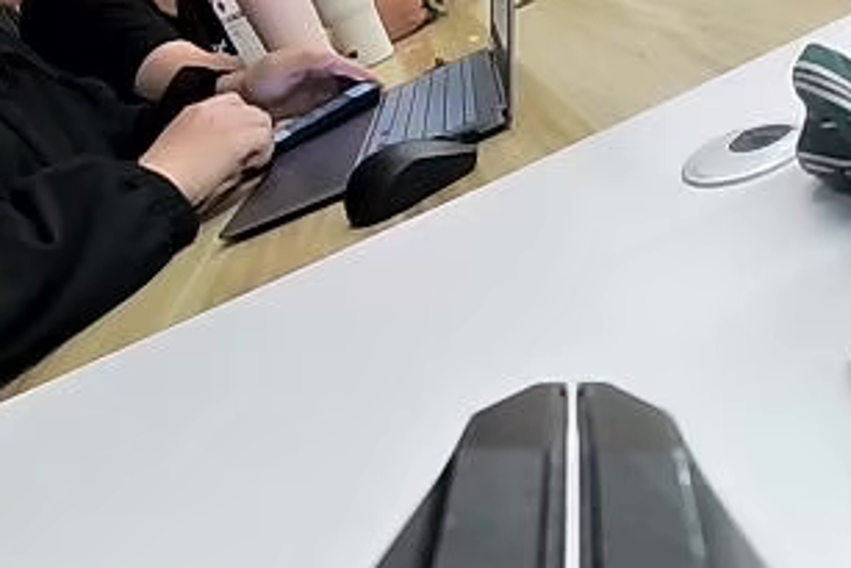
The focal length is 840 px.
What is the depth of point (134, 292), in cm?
62.8
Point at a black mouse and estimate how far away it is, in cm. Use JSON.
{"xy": [403, 173], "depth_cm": 51.9}
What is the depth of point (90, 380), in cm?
45.8
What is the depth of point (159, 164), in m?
0.72
